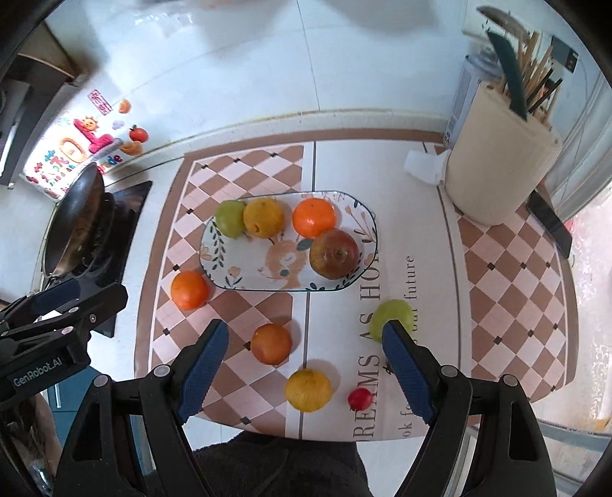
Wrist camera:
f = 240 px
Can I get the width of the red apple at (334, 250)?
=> ~62 mm
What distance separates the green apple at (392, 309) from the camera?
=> ~270 mm
